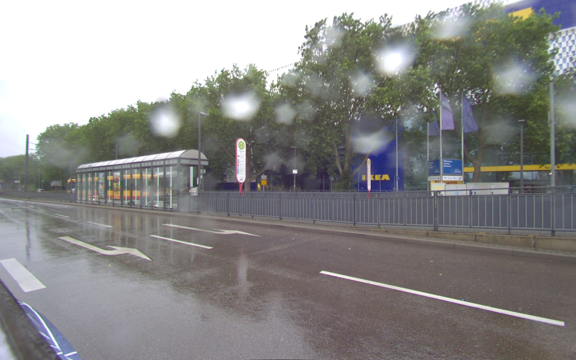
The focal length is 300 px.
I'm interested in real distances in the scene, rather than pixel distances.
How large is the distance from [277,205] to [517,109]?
3018 cm

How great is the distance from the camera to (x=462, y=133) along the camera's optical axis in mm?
30598

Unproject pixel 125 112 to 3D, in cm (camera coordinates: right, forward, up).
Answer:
(-3396, 6447, 1390)

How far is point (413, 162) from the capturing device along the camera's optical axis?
73.6 m

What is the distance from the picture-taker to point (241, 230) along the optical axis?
1163 centimetres

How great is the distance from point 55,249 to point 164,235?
8.58 meters

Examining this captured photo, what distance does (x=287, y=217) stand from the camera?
33.3 feet

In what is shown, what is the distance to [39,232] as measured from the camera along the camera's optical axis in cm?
984

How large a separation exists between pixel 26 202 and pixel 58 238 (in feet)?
119

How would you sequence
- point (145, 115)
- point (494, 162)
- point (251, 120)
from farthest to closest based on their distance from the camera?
point (145, 115) → point (494, 162) → point (251, 120)

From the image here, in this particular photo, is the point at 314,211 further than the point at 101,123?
No

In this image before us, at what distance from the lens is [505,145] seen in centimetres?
2964

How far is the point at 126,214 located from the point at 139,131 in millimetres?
44751

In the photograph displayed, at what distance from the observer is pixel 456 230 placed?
695cm

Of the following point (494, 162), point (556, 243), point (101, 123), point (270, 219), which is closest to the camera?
point (556, 243)

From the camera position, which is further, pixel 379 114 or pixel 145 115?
pixel 145 115

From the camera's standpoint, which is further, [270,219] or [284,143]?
[284,143]

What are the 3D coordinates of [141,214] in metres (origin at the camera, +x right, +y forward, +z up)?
(-7.41, 15.61, -1.81)

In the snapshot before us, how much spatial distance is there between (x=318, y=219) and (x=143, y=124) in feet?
170

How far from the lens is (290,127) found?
117ft

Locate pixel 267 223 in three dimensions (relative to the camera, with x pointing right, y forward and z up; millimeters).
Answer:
(-540, 10031, -1458)

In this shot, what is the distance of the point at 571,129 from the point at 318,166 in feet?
110

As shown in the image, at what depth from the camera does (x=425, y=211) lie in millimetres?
7324
